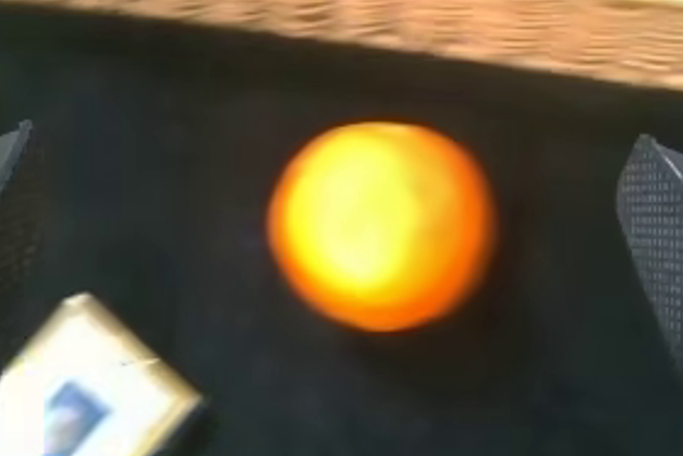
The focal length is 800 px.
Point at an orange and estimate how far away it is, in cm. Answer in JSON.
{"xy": [384, 210], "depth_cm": 24.6}
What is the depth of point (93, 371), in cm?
29.1
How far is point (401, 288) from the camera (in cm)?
24.7
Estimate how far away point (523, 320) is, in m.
0.296
